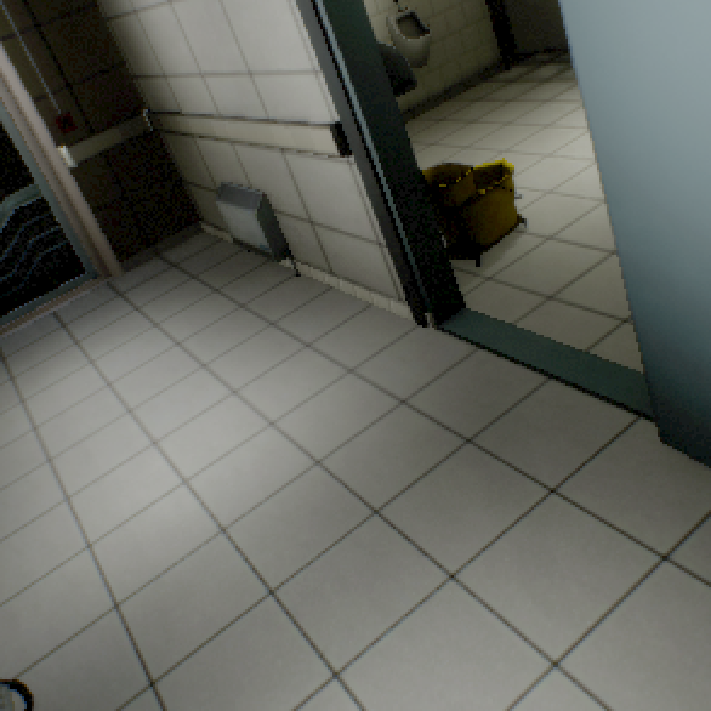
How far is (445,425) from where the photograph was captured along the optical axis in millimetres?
3481

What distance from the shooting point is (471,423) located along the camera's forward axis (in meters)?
3.43

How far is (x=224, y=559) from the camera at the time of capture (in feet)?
10.8

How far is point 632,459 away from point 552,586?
2.03ft

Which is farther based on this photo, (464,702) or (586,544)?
(586,544)

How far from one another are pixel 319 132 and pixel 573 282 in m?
1.57

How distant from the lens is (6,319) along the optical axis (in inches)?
263

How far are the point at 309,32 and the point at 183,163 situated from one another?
3.33 meters

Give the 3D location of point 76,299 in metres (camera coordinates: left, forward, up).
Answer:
(2.40, 6.74, 0.51)

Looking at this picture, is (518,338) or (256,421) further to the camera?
(256,421)

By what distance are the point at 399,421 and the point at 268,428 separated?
73cm

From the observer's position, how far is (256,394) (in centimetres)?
430

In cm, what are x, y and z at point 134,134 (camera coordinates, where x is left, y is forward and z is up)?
(189, 655, 191)

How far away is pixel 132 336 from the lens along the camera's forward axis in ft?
18.4

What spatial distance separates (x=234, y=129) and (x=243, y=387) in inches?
68.6

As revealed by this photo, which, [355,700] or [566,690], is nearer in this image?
[566,690]

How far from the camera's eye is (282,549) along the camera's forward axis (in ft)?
10.5

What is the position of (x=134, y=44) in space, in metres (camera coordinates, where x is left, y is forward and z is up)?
(1.72, 5.91, 2.44)

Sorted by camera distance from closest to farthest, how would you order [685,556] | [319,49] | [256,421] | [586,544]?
[685,556], [586,544], [319,49], [256,421]

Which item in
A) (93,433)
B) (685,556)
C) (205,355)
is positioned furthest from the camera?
(205,355)

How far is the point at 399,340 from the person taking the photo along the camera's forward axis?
13.9 feet

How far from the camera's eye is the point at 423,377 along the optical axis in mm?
3859

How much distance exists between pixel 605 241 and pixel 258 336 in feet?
7.12
